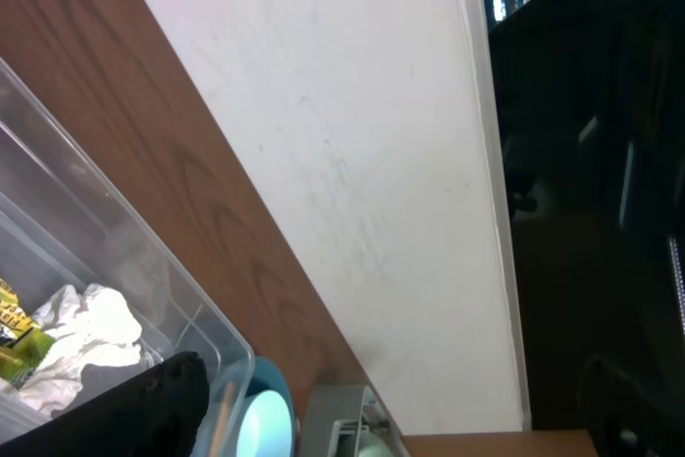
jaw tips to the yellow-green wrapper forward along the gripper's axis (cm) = 14.5
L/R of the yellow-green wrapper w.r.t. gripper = left
